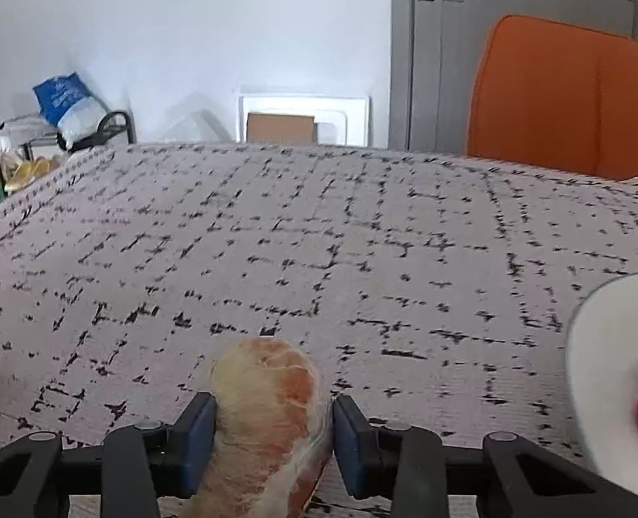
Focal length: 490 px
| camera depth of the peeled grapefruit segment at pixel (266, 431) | 113 millimeters. |
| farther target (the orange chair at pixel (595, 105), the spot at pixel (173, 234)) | The orange chair at pixel (595, 105). |
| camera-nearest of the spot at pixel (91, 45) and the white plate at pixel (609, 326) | The white plate at pixel (609, 326). |
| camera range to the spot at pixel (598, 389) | 164 millimeters. |
